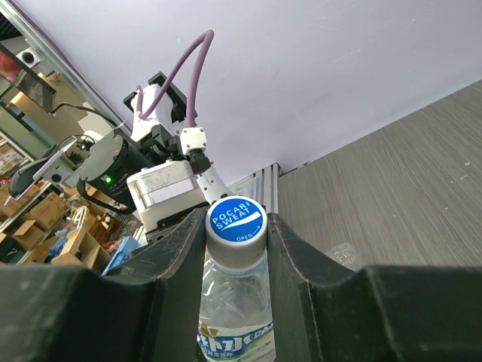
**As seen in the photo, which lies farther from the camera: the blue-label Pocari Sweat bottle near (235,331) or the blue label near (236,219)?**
The blue-label Pocari Sweat bottle.

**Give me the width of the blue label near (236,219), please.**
0.9 inches.

